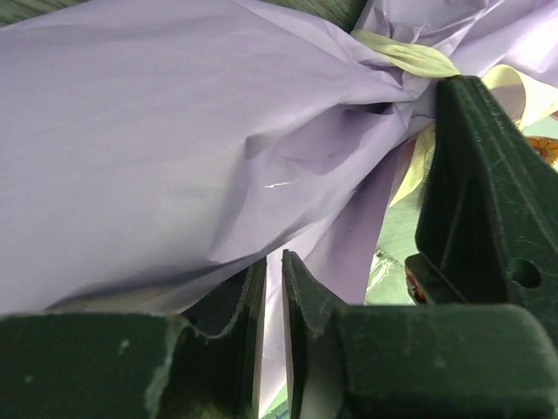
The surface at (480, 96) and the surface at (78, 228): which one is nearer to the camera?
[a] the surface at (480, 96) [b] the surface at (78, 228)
[b]
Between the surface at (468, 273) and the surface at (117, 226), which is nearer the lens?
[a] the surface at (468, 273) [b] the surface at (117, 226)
[b]
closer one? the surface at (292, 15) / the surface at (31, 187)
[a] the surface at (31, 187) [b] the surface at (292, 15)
[a]
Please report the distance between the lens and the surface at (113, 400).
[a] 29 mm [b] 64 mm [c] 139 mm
[a]
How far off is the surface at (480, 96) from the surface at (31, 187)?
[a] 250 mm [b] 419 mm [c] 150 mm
[c]
